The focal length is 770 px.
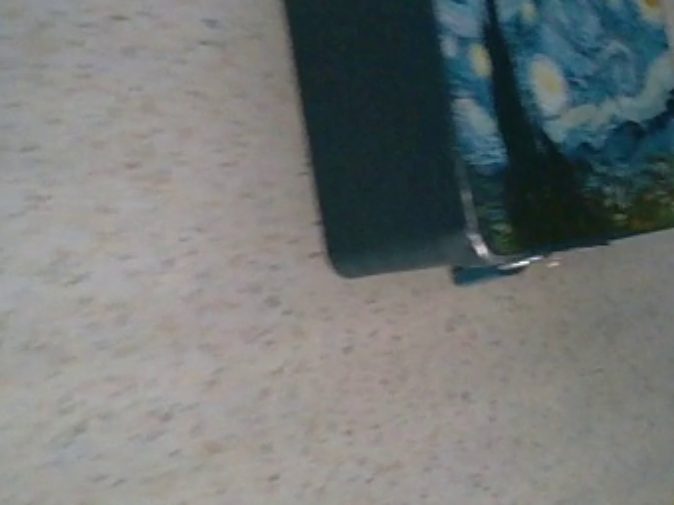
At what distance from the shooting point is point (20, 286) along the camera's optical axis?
223 millimetres

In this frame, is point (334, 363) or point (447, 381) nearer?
point (334, 363)

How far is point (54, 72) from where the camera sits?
0.24 meters

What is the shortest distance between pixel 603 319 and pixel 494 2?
223mm

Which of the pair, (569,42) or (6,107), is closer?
(6,107)

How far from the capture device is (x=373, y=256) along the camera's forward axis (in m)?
0.28

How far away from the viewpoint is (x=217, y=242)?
0.887 feet

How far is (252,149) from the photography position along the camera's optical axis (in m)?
0.29

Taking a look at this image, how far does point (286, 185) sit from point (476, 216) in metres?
0.08

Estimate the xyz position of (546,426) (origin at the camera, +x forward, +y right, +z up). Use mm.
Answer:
(383, 102, -85)

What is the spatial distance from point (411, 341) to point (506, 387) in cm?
6.7

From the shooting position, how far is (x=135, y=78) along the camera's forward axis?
25.8 centimetres

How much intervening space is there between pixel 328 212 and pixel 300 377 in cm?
6.3

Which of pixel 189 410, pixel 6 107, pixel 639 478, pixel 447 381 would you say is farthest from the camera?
pixel 639 478

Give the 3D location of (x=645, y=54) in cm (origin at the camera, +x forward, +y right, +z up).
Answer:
(34.5, 13.7, 8.9)

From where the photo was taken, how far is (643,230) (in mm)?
322

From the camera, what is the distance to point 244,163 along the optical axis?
283 mm

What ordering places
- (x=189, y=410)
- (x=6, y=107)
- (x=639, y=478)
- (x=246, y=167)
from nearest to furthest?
(x=6, y=107) < (x=189, y=410) < (x=246, y=167) < (x=639, y=478)

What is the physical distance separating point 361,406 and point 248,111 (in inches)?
4.81

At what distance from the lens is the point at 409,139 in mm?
262

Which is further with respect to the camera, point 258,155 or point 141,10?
point 258,155

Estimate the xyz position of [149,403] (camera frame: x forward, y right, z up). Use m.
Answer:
(0.246, -0.060, -0.048)

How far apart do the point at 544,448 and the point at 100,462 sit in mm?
228
